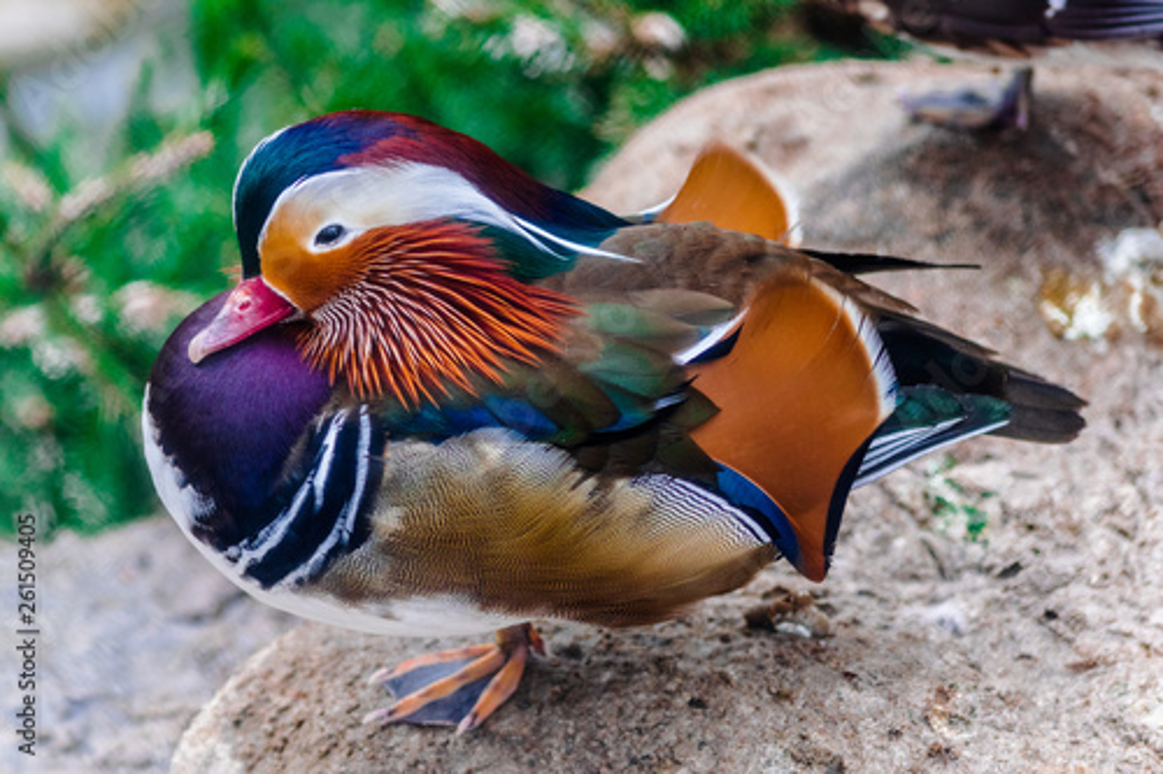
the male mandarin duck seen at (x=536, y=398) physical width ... 173 millimetres.
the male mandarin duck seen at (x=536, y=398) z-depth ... 624 millimetres.
